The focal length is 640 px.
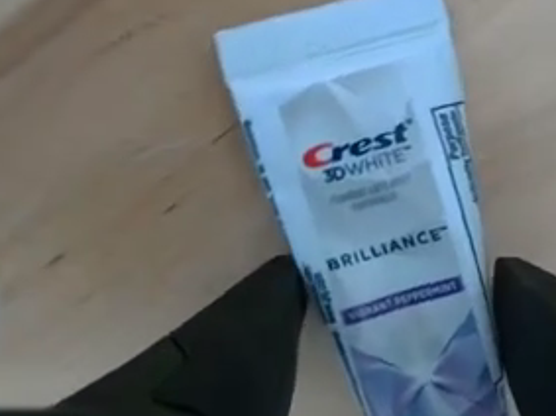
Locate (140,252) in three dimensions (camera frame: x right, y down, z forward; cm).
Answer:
(-2.3, 0.7, 10.9)

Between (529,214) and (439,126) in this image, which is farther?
(529,214)

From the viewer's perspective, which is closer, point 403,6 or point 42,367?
point 403,6

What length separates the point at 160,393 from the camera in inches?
2.57

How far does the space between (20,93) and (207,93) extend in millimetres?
28

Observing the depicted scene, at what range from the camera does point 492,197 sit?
110mm

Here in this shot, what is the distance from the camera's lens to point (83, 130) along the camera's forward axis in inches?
4.08

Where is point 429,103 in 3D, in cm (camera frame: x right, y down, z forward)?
(2.2, -1.5, 9.0)

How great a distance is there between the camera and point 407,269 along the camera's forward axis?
0.095m

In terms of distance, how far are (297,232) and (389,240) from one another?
14mm

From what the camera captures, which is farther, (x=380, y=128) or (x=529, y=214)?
(x=529, y=214)

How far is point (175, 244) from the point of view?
10.9 cm

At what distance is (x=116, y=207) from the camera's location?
0.351ft

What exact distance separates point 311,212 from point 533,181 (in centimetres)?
4.4

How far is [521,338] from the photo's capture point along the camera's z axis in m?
0.090

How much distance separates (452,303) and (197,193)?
0.045 m

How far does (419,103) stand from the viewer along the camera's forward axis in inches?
3.53
